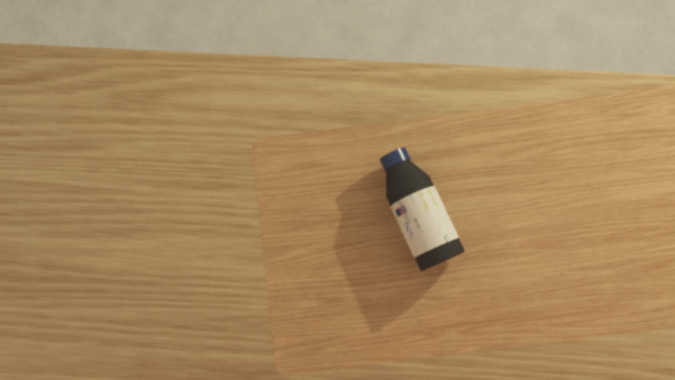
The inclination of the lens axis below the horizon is 81 degrees.
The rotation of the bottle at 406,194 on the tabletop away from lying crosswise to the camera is 66 degrees.
